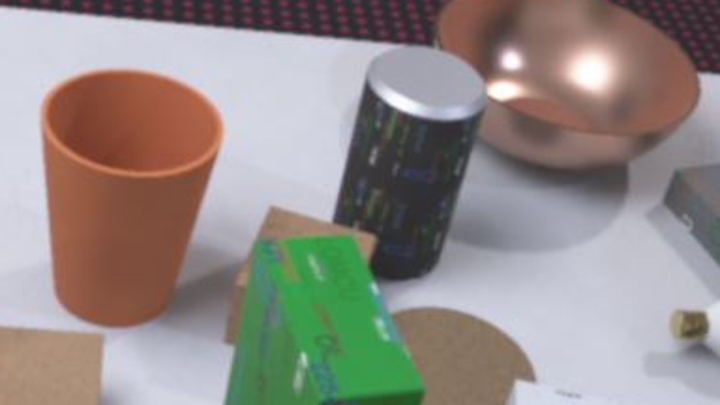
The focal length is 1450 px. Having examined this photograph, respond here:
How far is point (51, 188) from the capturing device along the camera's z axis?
0.70 metres

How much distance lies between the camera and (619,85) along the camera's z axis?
3.264 feet

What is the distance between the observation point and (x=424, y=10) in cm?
294.3

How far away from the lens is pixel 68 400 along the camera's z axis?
0.65 m

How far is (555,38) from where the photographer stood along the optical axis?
3.314 feet

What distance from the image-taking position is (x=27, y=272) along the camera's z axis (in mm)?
770

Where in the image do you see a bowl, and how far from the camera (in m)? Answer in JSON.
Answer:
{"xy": [569, 74], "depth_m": 1.008}

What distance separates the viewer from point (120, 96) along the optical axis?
745 millimetres

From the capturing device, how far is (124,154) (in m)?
0.76
